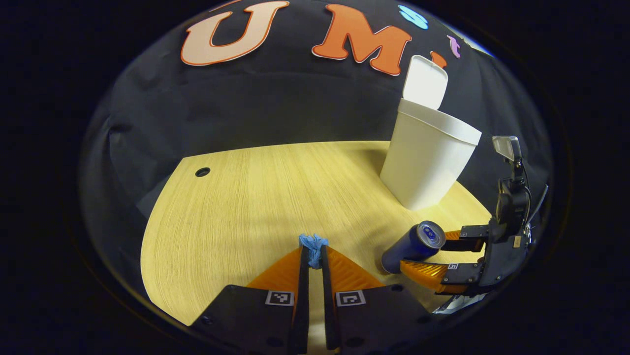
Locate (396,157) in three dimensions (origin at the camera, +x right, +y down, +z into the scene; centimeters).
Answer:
(22.4, -7.4, 38.1)

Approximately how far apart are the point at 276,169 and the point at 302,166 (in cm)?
7.9

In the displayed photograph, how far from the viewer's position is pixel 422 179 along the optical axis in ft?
0.984

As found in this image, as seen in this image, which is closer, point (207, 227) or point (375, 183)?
point (207, 227)

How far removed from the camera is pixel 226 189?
36.7 cm

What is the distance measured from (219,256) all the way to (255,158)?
14.20 inches

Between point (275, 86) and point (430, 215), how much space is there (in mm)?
606

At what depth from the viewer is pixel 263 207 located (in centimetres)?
34.0

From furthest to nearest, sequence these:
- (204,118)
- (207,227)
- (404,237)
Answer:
1. (204,118)
2. (207,227)
3. (404,237)

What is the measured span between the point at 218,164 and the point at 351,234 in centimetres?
45.0

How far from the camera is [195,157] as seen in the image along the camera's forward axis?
450mm

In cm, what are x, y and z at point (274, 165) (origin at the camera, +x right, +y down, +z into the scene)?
(-11.8, -5.6, 46.9)

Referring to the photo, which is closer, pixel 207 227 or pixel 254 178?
pixel 207 227

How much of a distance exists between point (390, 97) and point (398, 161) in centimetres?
34.3

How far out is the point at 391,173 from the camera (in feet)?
1.338

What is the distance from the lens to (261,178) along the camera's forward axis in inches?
16.40

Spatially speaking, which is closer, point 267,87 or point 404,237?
point 404,237

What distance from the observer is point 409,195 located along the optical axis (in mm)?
346

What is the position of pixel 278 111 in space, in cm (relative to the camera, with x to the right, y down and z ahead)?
(-10.6, -24.1, 42.9)

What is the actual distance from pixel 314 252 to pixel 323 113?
18.87 inches

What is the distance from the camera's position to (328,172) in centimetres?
46.4

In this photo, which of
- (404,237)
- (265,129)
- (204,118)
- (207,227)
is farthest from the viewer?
(265,129)

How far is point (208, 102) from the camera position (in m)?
0.320
